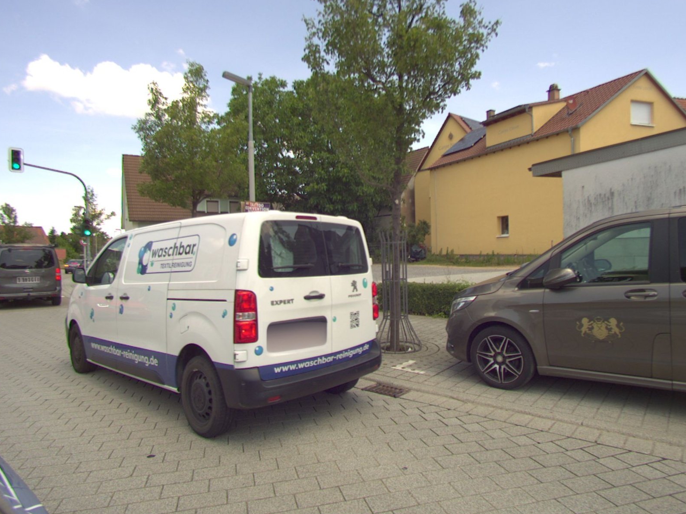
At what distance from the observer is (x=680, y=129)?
293 inches

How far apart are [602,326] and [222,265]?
3.54 metres

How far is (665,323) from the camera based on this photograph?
3807mm

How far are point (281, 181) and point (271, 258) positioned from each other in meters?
27.3

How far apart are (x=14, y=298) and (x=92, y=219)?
1221 cm

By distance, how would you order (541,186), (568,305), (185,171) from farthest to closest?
(541,186), (185,171), (568,305)

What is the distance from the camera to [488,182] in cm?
2649

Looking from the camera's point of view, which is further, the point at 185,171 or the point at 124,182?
the point at 124,182

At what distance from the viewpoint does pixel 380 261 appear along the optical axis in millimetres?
3397

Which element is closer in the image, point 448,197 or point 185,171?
point 185,171

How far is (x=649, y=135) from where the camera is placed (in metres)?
7.65

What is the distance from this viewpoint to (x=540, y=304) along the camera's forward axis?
14.7 feet

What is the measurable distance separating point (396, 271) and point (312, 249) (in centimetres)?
156

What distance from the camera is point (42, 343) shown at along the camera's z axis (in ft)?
26.0

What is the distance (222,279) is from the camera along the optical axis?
3447 mm

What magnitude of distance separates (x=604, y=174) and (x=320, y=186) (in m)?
22.4

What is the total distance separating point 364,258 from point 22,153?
2218cm

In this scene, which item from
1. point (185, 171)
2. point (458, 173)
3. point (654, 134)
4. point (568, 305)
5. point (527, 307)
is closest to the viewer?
point (568, 305)

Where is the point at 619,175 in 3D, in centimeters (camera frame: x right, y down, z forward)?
(513, -146, 801)

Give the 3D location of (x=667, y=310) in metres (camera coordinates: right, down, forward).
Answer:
(2.83, 0.46, 3.77)

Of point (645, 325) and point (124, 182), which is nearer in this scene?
point (645, 325)

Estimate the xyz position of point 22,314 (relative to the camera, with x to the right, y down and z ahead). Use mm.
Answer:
(-9219, 1621, 12349)

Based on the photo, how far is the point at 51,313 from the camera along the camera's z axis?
12565 millimetres
